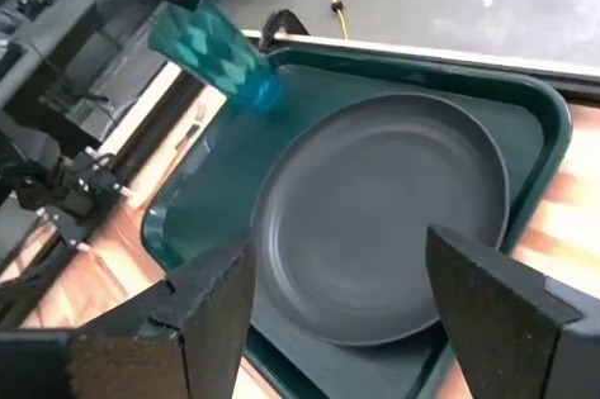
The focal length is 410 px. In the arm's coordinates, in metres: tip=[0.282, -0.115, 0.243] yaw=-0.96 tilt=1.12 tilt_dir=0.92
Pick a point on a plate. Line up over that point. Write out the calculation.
Plate: pixel (382, 217)
Where the gripper would land: (519, 397)
Error right in the image: about -0.075 m
Error up in the image: about 0.161 m
Image right, in the arm's axes = (cos(yaw), sin(yaw)) = (cos(-0.96), sin(-0.96)) = (0.574, -0.819)
Image up, in the arm's axes = (-sin(yaw), cos(yaw)) = (0.819, 0.574)
Move = error right * image right + error up * image up = -0.075 * (0.574, -0.819) + 0.161 * (0.819, 0.574) = (0.089, 0.154) m
New position = tip + move = (0.282, -0.115) + (0.089, 0.154) = (0.371, 0.039) m
Length of the move = sqrt(0.089^2 + 0.154^2) = 0.178 m
Already lined up (within 0.02 m)? 0.178 >= 0.02, so no
